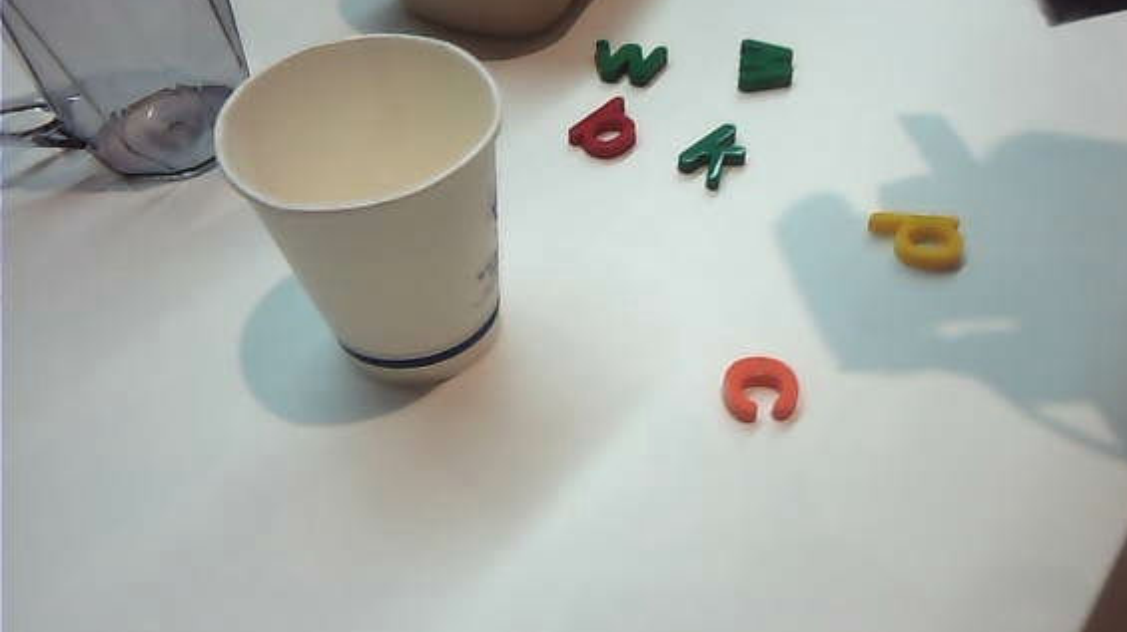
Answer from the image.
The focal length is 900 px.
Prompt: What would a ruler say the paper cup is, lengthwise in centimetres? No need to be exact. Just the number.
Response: 9

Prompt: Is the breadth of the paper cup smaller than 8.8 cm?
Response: yes

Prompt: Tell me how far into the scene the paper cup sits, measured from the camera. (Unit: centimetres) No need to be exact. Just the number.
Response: 28

